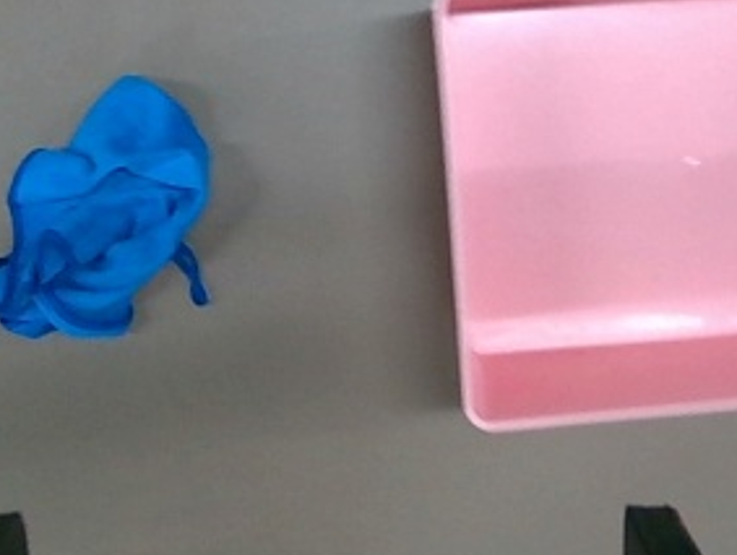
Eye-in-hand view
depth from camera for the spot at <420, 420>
657 millimetres

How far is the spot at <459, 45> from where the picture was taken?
599 millimetres

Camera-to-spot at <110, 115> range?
589 millimetres

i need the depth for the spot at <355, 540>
676 millimetres

